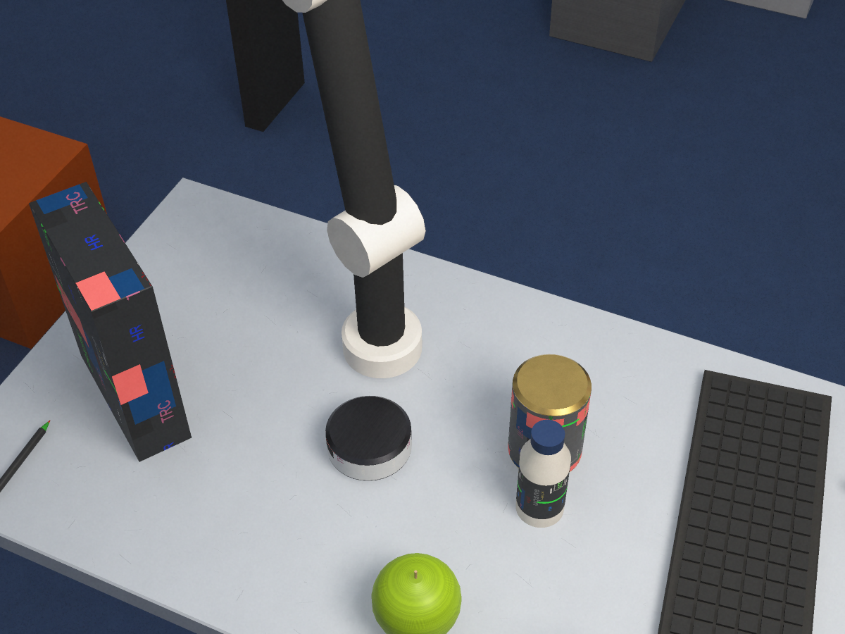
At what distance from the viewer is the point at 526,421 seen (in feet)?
3.69

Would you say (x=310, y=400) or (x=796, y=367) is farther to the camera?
(x=796, y=367)

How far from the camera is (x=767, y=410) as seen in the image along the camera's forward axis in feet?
3.99

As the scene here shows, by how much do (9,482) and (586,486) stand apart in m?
0.57

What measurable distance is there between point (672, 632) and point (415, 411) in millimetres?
344

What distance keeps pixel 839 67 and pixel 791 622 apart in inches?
75.44

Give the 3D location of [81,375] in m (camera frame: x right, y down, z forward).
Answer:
(-0.363, 0.062, 1.278)

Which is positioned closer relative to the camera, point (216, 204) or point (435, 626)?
point (435, 626)

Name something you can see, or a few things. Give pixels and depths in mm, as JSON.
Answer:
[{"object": "can", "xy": [549, 399], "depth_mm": 1110}, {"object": "bottle", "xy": [543, 475], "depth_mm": 1083}]

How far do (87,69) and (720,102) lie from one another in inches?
55.37

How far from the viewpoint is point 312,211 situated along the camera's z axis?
93.75 inches

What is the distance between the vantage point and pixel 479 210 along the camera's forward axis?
7.800 feet

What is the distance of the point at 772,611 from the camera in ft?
3.50

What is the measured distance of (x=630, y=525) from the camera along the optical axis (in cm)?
114.6

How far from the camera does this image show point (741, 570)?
3.586 feet

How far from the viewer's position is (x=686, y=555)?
110.4cm

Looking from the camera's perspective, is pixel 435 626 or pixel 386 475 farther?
pixel 386 475

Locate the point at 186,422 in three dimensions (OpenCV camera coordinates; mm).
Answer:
(-236, 105, 1199)
